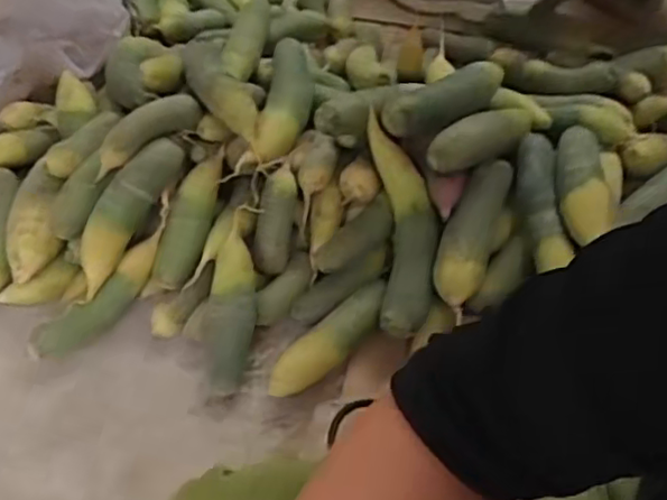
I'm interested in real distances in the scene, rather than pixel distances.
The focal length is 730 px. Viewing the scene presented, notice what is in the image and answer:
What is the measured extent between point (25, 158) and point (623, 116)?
913mm

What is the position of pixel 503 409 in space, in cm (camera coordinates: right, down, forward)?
(8.3, 7.8, 35.6)

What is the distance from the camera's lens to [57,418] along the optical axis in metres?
0.970

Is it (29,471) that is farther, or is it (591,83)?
(591,83)

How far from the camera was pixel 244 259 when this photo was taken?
39.08 inches

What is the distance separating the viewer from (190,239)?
3.164 feet

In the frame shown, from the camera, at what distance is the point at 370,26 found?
4.884 ft

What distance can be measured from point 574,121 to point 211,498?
0.858 metres

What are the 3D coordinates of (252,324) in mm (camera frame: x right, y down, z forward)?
(-109, 100, 977)

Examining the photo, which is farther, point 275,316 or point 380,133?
point 275,316

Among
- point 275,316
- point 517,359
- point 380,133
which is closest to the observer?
point 517,359

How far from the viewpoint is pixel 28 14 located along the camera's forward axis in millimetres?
1485

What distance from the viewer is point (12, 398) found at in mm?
971

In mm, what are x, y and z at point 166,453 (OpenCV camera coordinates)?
(-205, 250, 890)

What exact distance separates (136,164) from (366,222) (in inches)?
12.75

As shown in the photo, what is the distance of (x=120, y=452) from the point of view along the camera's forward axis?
2.906ft

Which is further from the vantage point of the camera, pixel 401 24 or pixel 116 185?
pixel 401 24

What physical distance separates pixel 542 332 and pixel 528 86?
2.898 feet

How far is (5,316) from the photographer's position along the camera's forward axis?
1.033 meters

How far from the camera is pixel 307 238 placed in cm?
105.9

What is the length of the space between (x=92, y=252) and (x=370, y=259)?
37.6cm

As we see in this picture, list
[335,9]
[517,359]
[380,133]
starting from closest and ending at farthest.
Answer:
[517,359]
[380,133]
[335,9]

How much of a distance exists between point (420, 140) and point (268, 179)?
0.712ft
